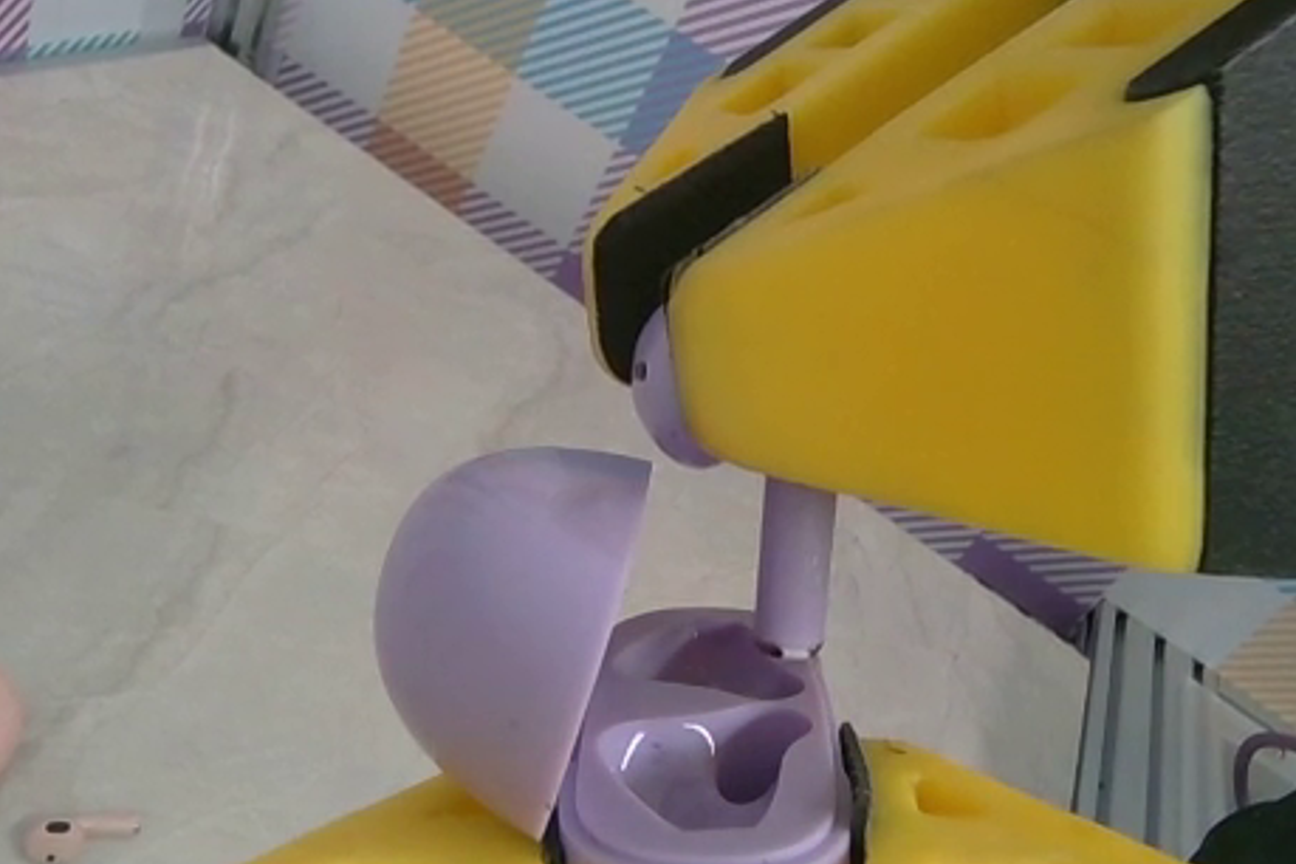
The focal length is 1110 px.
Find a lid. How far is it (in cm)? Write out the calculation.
Location: (509, 560)
Edges: (442, 769), (547, 449)
Size in the image = √((547 - 442)² + (769 - 449)²) = 337 px
Actual size ≈ 2.3 cm
Distance = focal length × actual size / size in the image = 1110 × 2.3 / 337 = 7.6 cm
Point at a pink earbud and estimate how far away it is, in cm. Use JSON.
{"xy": [57, 837], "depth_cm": 32.6}
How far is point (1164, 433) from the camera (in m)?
0.075
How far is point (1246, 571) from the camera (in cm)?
8.1
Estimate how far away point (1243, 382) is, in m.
0.076
